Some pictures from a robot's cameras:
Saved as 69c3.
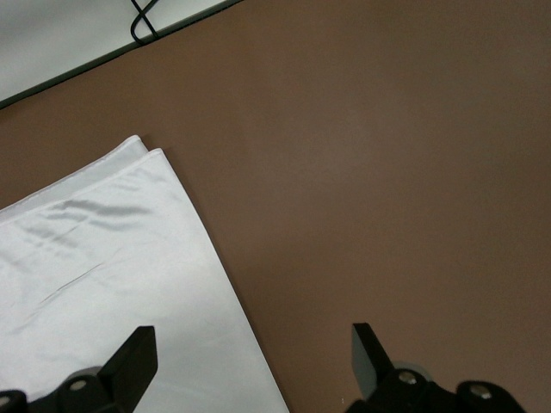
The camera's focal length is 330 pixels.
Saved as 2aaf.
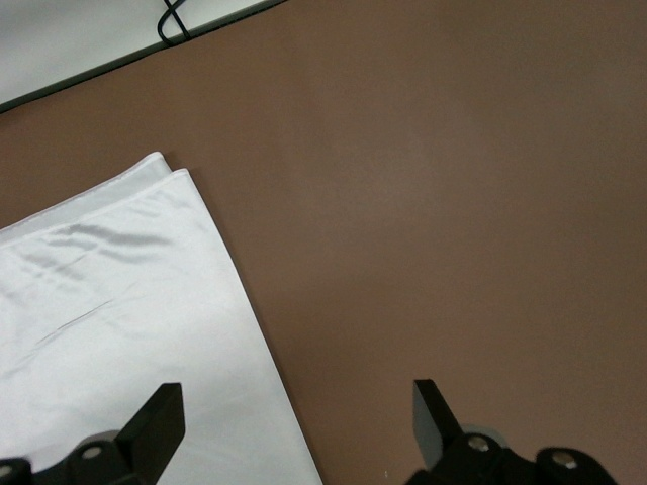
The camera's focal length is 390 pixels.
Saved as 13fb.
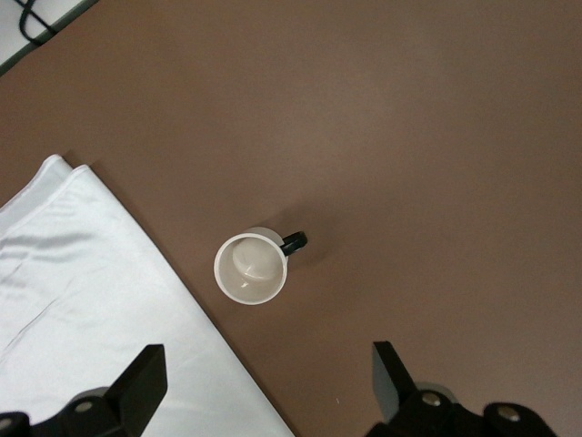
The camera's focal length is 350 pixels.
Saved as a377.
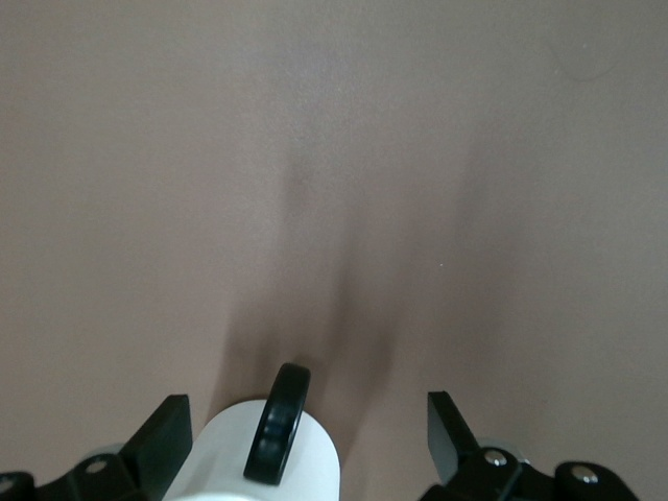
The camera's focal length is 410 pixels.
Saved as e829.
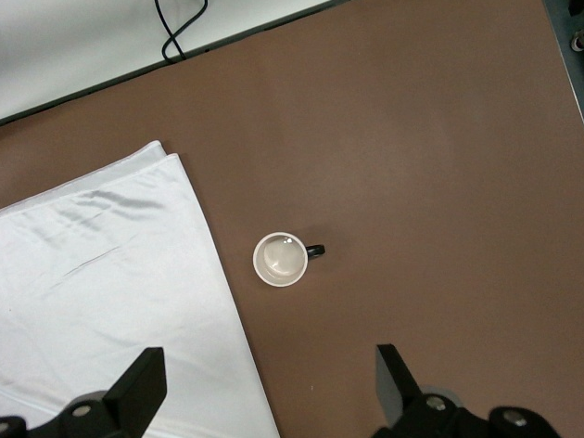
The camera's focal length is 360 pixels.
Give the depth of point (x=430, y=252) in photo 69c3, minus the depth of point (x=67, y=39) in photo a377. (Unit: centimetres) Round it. 35 cm
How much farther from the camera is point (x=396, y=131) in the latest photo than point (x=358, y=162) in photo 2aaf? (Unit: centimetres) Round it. 12 cm
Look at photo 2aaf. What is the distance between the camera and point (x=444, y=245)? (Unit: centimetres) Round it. 57 cm
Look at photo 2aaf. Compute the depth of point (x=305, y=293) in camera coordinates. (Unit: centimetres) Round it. 58 cm
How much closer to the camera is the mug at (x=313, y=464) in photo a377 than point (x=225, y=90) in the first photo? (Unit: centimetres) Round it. 37 cm
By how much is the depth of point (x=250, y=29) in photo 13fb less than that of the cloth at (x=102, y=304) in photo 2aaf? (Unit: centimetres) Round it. 8 cm
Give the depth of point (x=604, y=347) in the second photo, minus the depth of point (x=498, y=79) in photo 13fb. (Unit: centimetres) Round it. 8 cm
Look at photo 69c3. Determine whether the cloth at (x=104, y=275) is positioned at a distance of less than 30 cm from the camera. Nope
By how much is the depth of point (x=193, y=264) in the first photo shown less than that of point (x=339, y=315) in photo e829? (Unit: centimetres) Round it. 13 cm
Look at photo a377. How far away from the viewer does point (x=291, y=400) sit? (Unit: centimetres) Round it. 18 cm
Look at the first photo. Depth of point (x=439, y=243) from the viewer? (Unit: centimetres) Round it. 57 cm
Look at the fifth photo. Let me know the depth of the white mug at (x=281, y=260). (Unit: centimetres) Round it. 71 cm
